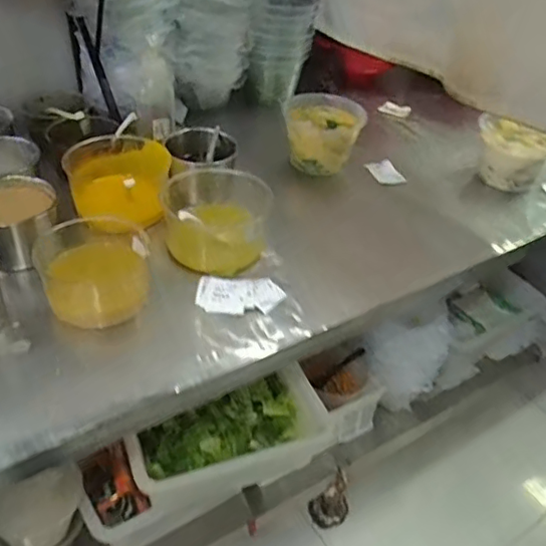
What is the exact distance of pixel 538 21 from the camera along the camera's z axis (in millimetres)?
1066

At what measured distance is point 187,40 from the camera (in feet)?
4.146

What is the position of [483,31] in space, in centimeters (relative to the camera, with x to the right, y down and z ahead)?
(42.8, -49.1, 118.9)

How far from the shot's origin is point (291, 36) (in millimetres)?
1407

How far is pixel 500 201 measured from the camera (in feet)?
4.021

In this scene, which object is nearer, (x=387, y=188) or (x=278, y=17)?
(x=387, y=188)

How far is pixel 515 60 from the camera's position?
1144 millimetres

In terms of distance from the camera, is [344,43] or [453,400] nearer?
[344,43]

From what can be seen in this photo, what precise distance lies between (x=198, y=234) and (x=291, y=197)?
1.127ft

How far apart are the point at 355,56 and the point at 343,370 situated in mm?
839

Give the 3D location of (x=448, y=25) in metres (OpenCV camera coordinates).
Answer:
(0.374, -0.529, 1.250)

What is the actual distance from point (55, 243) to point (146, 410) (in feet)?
1.096

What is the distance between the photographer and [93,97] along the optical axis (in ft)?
4.103

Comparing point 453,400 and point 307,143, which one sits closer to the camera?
point 307,143

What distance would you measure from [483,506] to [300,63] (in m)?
1.363

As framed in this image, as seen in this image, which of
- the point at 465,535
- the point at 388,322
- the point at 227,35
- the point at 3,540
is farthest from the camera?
the point at 465,535

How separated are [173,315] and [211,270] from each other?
100mm

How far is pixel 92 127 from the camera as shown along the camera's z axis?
1.208 m

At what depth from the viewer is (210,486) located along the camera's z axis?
3.657 ft

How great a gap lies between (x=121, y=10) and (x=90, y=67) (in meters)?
0.168

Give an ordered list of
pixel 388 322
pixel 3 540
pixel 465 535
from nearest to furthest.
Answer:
pixel 3 540 → pixel 388 322 → pixel 465 535

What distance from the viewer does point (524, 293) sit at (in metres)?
1.797

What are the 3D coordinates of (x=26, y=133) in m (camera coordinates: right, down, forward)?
(-0.515, -0.291, 1.222)
